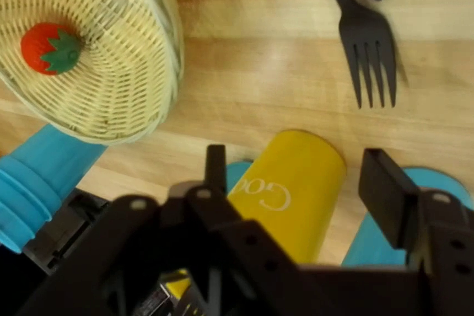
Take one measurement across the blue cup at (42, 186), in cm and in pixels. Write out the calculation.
Actual size ≈ 6.5 cm
Edge pixels: (8, 155), (61, 204)
Size in pixels = √((61 − 8)² + (204 − 155)²) = 72 px
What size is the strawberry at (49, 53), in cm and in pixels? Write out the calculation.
Actual size ≈ 4.1 cm
Edge pixels: (47, 74), (53, 23)
Size in pixels = √((53 − 47)² + (74 − 23)²) = 51 px
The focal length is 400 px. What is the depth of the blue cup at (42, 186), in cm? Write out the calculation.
Depth = focal length × actual size / size in pixels = 400 × 6.5 / 72 = 36.1 cm
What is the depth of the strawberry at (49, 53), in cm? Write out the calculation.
Depth = focal length × actual size / size in pixels = 400 × 4.1 / 51 = 32.2 cm
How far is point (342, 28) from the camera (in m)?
0.209
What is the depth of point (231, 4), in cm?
24.2
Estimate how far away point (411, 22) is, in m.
0.193
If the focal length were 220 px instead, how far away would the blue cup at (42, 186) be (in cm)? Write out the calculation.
Depth = focal length × actual size / size in pixels = 220 × 6.5 / 72 = 19.9 cm
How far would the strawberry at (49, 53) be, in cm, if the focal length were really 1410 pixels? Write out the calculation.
Depth = focal length × actual size / size in pixels = 1410 × 4.1 / 51 = 113.4 cm
